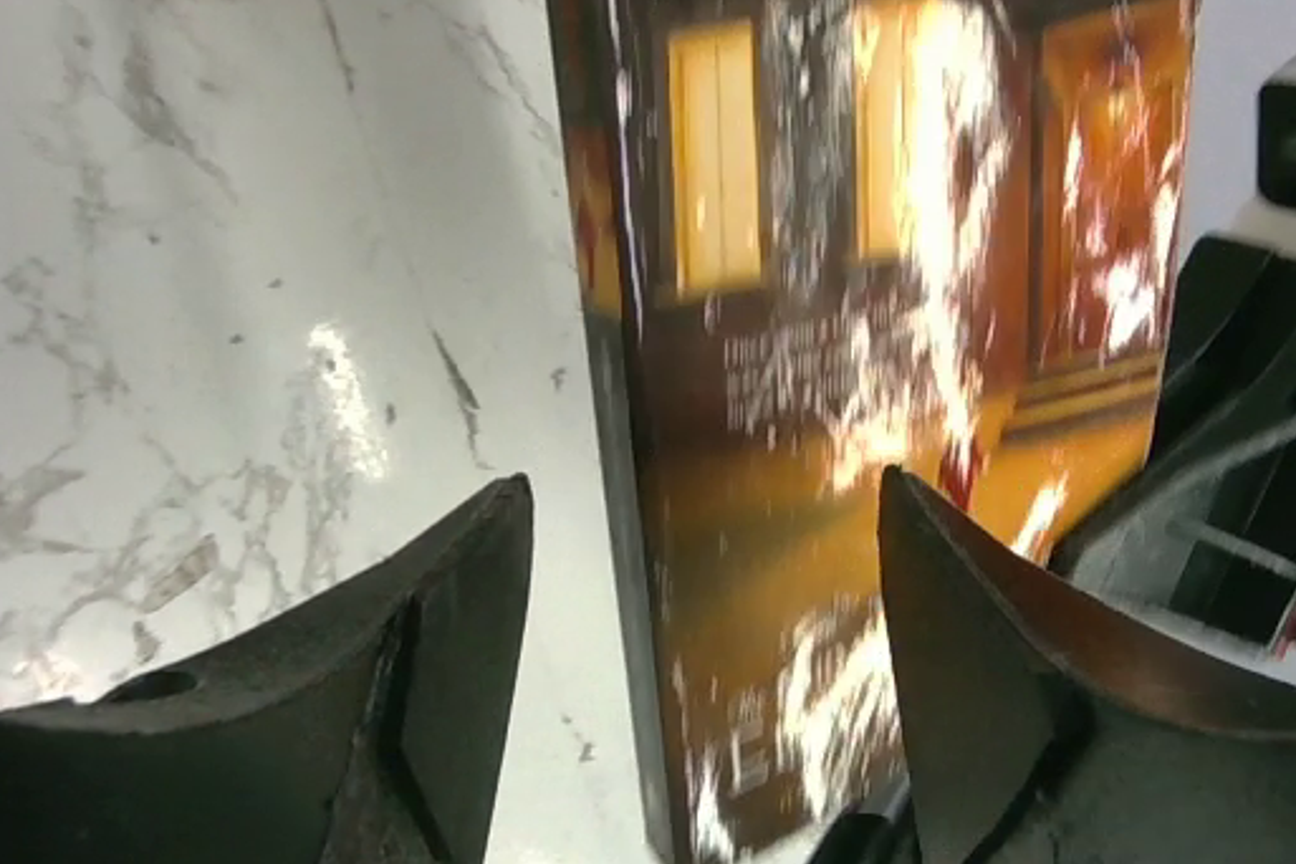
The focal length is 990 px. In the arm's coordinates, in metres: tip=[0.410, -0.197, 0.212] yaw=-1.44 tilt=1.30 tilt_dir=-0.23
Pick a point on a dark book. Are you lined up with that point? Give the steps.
Dark book: at (870, 3)
Spot straight below the gripper: (691, 496)
Error right in the image ~ 0.000 m
Error up in the image ~ 0.071 m
Image right, in the arm's axes = (cos(yaw), sin(yaw)) = (cos(-1.44), sin(-1.44)) = (0.130, -0.991)
Image up, in the arm's axes = (-sin(yaw), cos(yaw)) = (0.991, 0.130)
Move = error right * image right + error up * image up = 0.000 * (0.130, -0.991) + 0.071 * (0.991, 0.130) = (0.070, 0.009) m
Goal = tip + move = (0.410, -0.197) + (0.070, 0.009) = (0.480, -0.188) m
Length of the move = sqrt(0.070**2 + 0.009**2) = 0.071 m
Lined up (within 0.02 m)? 0.071 >= 0.02, so no
